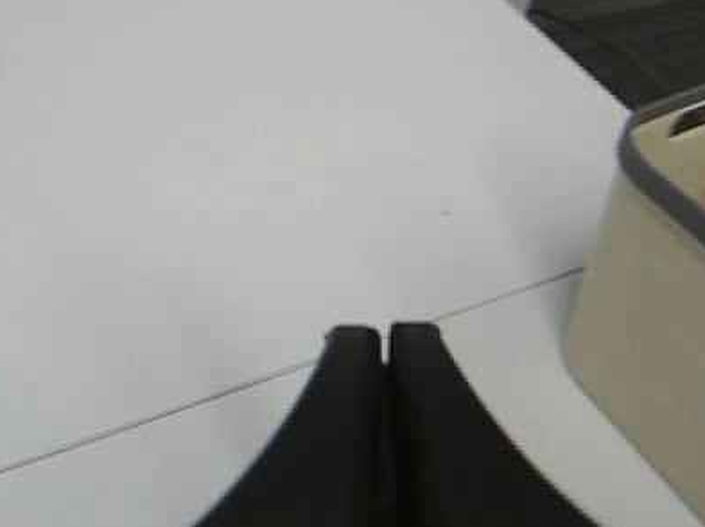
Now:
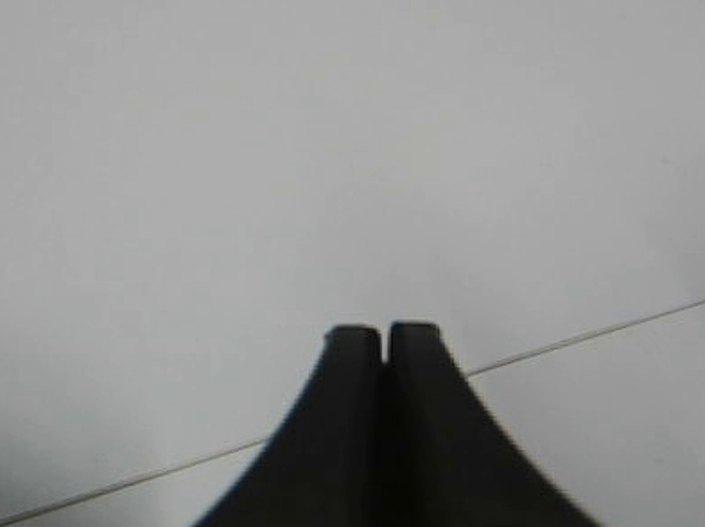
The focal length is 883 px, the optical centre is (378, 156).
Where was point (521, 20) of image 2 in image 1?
[256, 71]
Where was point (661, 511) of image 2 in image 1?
hidden
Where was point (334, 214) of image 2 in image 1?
[57, 254]
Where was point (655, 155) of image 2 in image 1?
[378, 196]
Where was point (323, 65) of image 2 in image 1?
[51, 105]
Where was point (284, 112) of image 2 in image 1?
[5, 151]
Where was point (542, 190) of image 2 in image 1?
[273, 229]
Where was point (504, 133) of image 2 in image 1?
[238, 175]
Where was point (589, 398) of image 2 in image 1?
hidden
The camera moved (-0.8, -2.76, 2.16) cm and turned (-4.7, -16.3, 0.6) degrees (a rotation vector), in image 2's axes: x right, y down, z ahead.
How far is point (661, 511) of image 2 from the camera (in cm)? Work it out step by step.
Match in image 1: hidden, so can't triangulate
Depth by eye: about 51.7 cm
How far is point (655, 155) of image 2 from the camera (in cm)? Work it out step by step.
Match in image 1: (378, 196)
Lens distortion: small
Corrected for the turn = (378, 196) rotated by (4.7, 16.3, -0.6) degrees = (636, 122)
Disparity in y = 122 - 155 = -33 px
Pixels from centre = 122 - 156 = -34 px
Depth = (focal length * move down - pixels from centre * move ahead) / disparity = (883 * (-2.76) - (-34) * 2.16) / (-33) = (-2437.08 - (-73.44)) / (-33) = -2363.64 / (-33) = 71.6 cm
